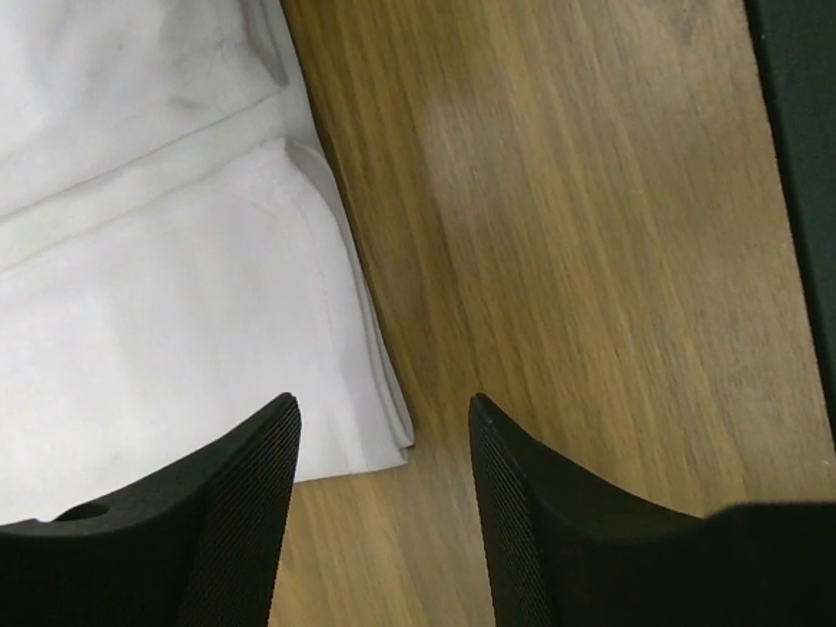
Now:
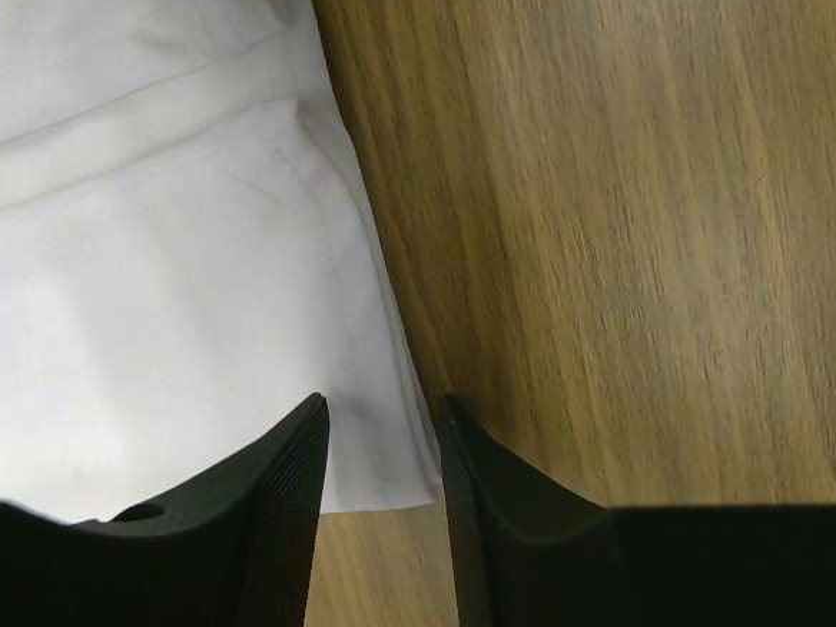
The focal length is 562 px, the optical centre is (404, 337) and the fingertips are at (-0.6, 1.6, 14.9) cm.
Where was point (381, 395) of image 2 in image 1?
[357, 381]
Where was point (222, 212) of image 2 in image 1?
[230, 230]
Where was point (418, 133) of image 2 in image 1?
[380, 174]
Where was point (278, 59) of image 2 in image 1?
[275, 112]
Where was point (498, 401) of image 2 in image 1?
[452, 385]
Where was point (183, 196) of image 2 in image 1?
[201, 221]
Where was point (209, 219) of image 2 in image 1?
[220, 237]
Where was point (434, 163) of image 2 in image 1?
[393, 197]
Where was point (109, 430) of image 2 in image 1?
[139, 420]
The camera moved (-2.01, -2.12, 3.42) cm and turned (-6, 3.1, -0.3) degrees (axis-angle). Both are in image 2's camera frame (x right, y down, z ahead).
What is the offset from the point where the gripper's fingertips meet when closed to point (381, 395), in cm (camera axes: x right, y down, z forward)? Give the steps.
Match in image 1: (357, 381)
Lens distortion: small
Corrected for the turn = (357, 381) rotated by (6, -3.1, 0.3) degrees = (326, 322)
Disparity in y = 322 - 395 = -73 px
Pixels from centre = 322 - 337 = -15 px
Depth = (focal length × move down - pixels from centre × move ahead) / disparity = (562 × (-2.12) - (-15) × 3.42) / (-73) = (-1191.44 - (-51.3)) / (-73) = -1140.14 / (-73) = 15.6 cm
Right of the camera = (x - centre x) × depth / focal length = (381 - 404) × 15.6 / 562 = -0.6 cm
Down from the camera = (y - centre y) × depth / focal length = (395 - 337) × 15.6 / 562 = 1.6 cm
Offset = (right, down, depth) - fingertips = (-0.6, 1.6, 15.6) - (-0.6, 1.6, 14.9) = (0.0, 0.0, 0.7) cm
Is that point where the fingertips would close? yes
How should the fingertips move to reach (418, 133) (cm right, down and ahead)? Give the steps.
Match in image 1: (380, 174)
Lens distortion: small
Corrected for the turn = (380, 174) rotated by (6, -3.1, 0.3) degrees = (349, 107)
Disparity in x = 349 - 418 = -69 px
Pixels from centre = 349 - 404 = -55 px
Depth = (focal length × move right - pixels from centre × move ahead) / disparity = (562 × (-2.01) - (-55) × 3.42) / (-69) = (-1129.62 - (-188.1)) / (-69) = -941.52 / (-69) = 13.6 cm
Right of the camera = (x - centre x) × depth / focal length = (418 - 404) × 13.6 / 562 = 0.3 cm
Down from the camera = (y - centre y) × depth / focal length = (133 - 337) × 13.6 / 562 = -4.9 cm
Offset = (right, down, depth) - fingertips = (0.3, -4.9, 13.6) - (-0.6, 1.6, 14.9) = (0.9, -6.5, -1.3) cm
Is that point where the fingertips would close? no
